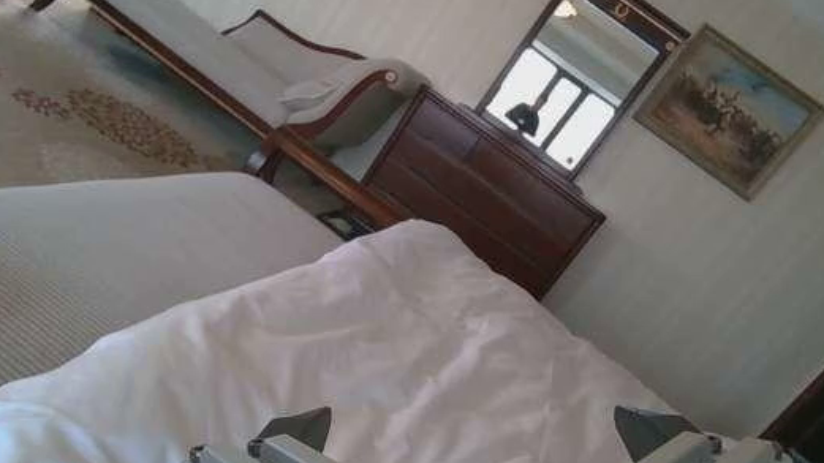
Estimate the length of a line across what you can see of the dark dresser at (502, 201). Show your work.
Real span ≈ 113.5 cm
Edge pixels: (395, 132), (578, 251)
Span in the image = √((578 - 395)² + (251 - 132)²) = 218 px
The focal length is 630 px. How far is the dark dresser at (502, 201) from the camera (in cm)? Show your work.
Distance = focal length · real span / span in the image = 630 · 113.5 / 218 = 328.0 cm
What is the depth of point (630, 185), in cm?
358.0
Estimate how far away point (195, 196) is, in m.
1.41
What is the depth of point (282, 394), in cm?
65.2
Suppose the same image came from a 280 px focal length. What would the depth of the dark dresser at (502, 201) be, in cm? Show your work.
Distance = focal length · real span / span in the image = 280 · 113.5 / 218 = 145.8 cm
